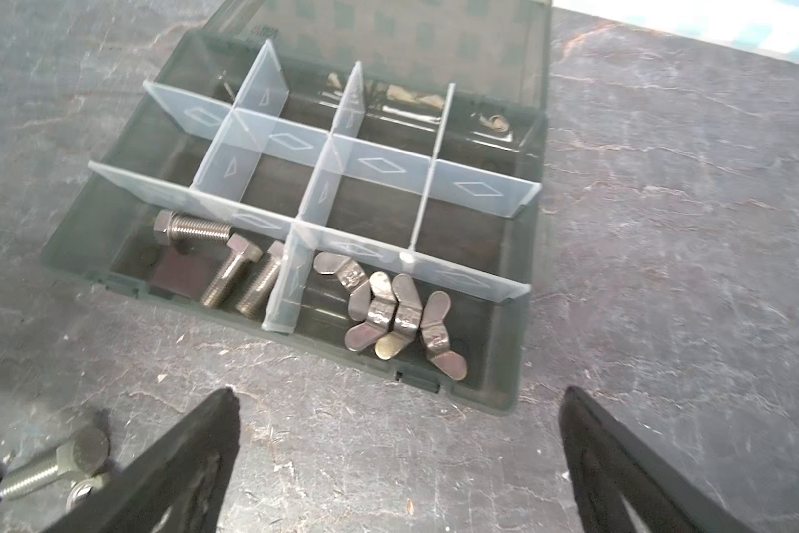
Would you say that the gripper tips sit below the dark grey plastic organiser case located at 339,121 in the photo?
Yes.

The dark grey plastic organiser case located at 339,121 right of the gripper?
no

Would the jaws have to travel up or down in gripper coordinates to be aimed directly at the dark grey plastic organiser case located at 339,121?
Shift up.

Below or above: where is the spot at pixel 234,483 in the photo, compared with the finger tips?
The spot at pixel 234,483 appears below the finger tips in the photo.

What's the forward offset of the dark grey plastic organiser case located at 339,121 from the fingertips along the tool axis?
That'd be 0.179 m.

